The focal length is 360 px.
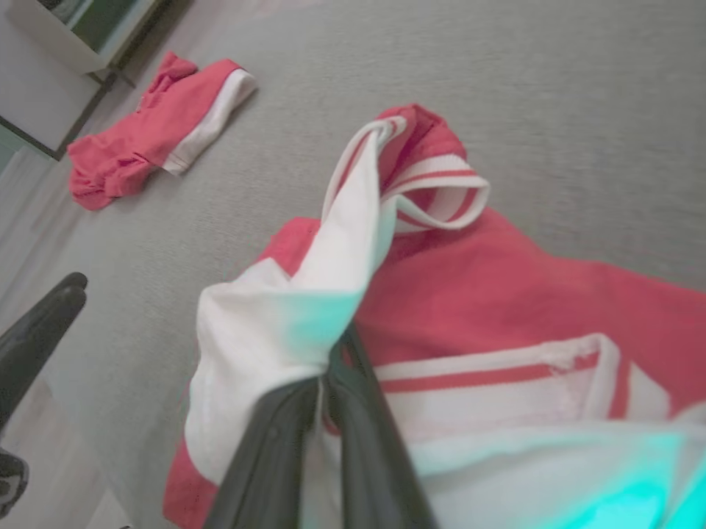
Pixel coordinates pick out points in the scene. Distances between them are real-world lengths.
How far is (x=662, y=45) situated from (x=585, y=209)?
91 mm

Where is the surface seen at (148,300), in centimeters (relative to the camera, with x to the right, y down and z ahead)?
(-16.3, 2.9, 27.4)

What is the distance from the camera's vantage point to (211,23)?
1.58 metres

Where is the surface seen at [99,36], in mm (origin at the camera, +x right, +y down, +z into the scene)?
(-1189, -1080, 1645)

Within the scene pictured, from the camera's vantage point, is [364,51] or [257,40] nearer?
[364,51]

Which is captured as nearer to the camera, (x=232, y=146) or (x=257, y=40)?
(x=232, y=146)

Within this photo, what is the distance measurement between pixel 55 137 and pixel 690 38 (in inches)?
94.68

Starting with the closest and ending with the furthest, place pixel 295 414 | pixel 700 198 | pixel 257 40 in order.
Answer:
pixel 295 414 < pixel 700 198 < pixel 257 40

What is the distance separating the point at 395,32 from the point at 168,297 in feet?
0.84

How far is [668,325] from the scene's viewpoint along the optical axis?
0.11 meters

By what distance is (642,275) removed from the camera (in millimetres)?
134

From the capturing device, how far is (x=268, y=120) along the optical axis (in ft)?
0.97

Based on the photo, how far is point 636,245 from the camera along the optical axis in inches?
5.48

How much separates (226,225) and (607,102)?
0.740 ft

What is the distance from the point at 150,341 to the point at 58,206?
5.740 ft

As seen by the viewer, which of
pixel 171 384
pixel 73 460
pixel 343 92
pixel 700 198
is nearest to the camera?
pixel 700 198

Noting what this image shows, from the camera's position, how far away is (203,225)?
27.6cm

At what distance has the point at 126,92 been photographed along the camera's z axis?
173.0 cm

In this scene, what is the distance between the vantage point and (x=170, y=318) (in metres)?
0.25

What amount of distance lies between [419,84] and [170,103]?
0.23 m

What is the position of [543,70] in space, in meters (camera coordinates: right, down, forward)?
(0.095, -0.097, 0.196)

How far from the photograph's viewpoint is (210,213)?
0.910 feet

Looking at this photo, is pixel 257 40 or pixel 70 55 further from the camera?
pixel 70 55
